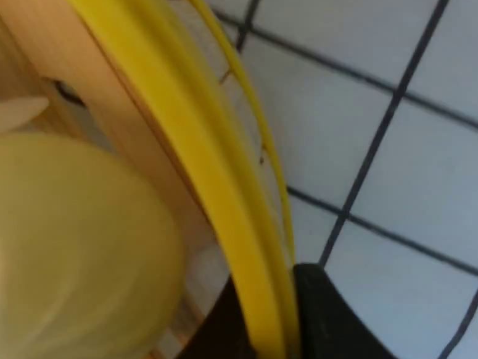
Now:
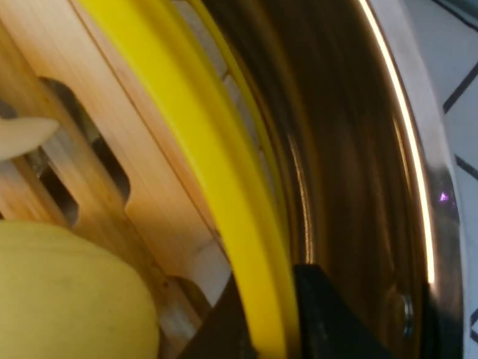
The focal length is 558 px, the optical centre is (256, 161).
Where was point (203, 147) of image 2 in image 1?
moved
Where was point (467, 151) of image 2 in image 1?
out of view
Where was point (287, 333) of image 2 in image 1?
on the gripper
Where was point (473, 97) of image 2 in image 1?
out of view
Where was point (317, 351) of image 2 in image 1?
on the gripper
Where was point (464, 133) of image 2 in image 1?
out of view
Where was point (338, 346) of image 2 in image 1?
on the gripper
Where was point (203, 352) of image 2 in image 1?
on the gripper
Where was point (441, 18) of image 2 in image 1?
out of view
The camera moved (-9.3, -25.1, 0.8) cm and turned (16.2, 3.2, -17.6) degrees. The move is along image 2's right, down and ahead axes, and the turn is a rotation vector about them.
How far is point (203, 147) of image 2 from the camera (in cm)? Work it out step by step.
In image 1: it moved, so can't triangulate
Estimated depth ≈ 6.6 cm
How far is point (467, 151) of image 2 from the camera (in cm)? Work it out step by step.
In image 1: out of view, so can't triangulate
Estimated depth ≈ 17.1 cm
